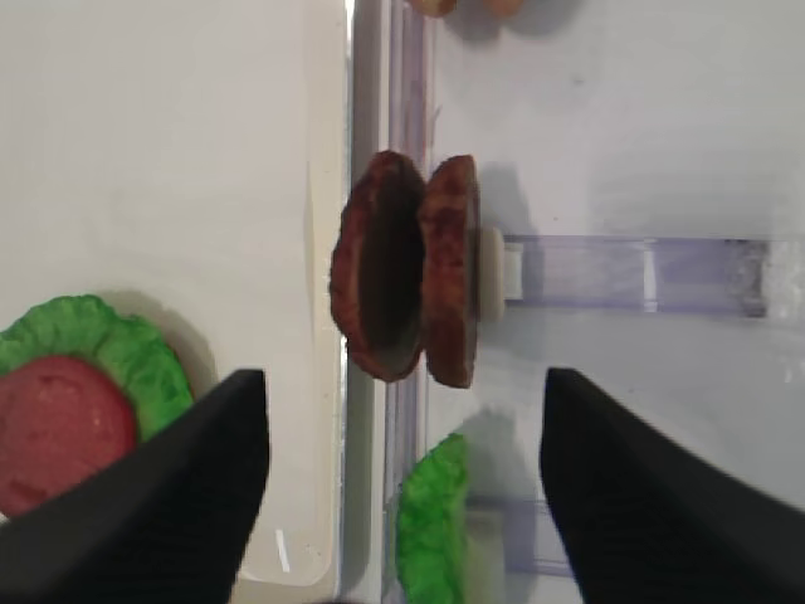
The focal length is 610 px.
Tell me whether the hand should shift up or down, as the wrist camera sees it, to point at the green leaf at (432, 534).
Answer: Shift down, then it points at the green leaf at (432, 534).
Side of the green leaf at (432, 534) with respect to the end effector: left or right?
Answer: Confirmed: right.
How far forward along the approach axis does the green leaf at (432, 534) sit relative to the gripper's fingertips?
Answer: 0.114 m forward.
